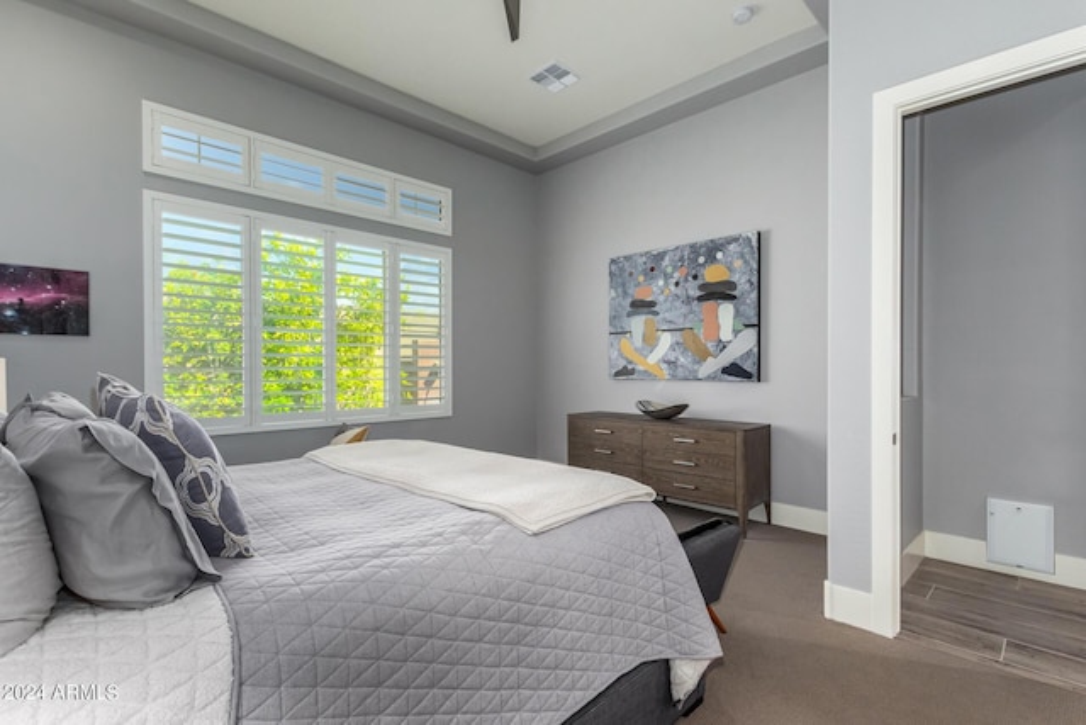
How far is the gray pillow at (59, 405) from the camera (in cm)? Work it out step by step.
Edge pixels: (31, 396), (95, 418)
True span ≈ 16.0 cm
Span in the image = sqrt((95 - 31)^2 + (418 - 396)^2) = 68 px
Focal length ≈ 550 px
Distance = focal length * true span / span in the image = 550 * 16.0 / 68 = 129.4 cm
